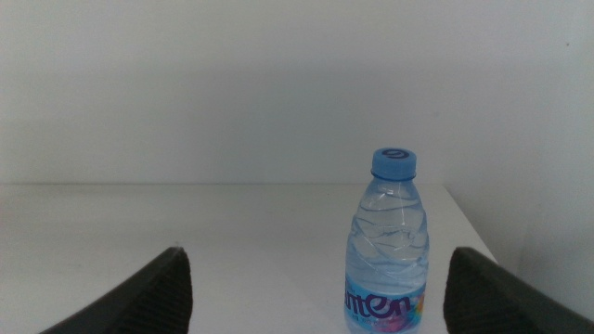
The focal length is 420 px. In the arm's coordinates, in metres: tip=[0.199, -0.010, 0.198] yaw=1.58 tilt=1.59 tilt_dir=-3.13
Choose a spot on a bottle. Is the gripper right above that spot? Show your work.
Bottle: pixel (388, 237)
Where the gripper would land: below the picture
Gap right in the picture ~ 0.059 m
Gap up in the picture ~ 0.170 m
Picture right, in the arm's axes = (cos(yaw), sin(yaw)) = (cos(1.58), sin(1.58)) = (-0.009, 1.000)
Picture up, in the arm's axes = (-sin(yaw), cos(yaw)) = (-1.000, -0.009)
Move = gap right * picture right + gap up * picture up = 0.059 * (-0.009, 1.000) + 0.170 * (-1.000, -0.009) = (-0.171, 0.057) m
New position = tip + move = (0.199, -0.010) + (-0.171, 0.057) = (0.028, 0.047) m
Distance to move = sqrt((-0.171)**2 + 0.057**2) = 0.180 m
Lined up (within 0.02 m)? 0.180 >= 0.02, so no
